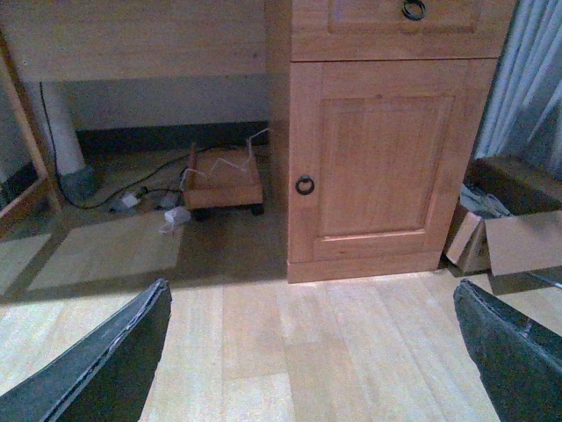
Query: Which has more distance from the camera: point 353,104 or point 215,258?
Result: point 215,258
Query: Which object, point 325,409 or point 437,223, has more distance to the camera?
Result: point 437,223
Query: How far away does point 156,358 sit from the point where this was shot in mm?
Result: 91 millimetres
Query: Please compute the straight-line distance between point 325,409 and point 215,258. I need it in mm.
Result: 520 millimetres
